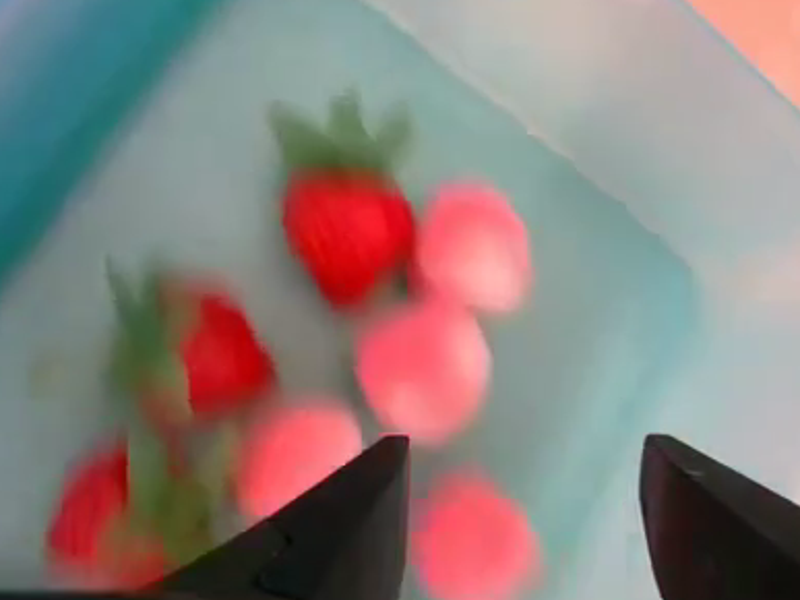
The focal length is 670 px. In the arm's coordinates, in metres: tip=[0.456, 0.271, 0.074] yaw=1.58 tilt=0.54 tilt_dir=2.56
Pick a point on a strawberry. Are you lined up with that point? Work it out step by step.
Strawberry: at (348, 218)
Where the gripper would land: (415, 445)
Offset right in the picture ≈ -0.023 m
Offset up in the picture ≈ 0.054 m
Picture right, in the arm's axes = (cos(yaw), sin(yaw)) = (cos(1.58), sin(1.58)) = (-0.009, 1.000)
Picture up, in the arm's axes = (-sin(yaw), cos(yaw)) = (-1.000, -0.009)
Move = offset right × picture right + offset up × picture up = -0.023 × (-0.009, 1.000) + 0.054 × (-1.000, -0.009) = (-0.054, -0.023) m
Goal = tip + move = (0.456, 0.271) + (-0.054, -0.023) = (0.402, 0.248) m
Length of the move = √((-0.054)² + (-0.023)²) = 0.059 m
Lined up (within 0.02 m)? 0.059 ≥ 0.02, so no
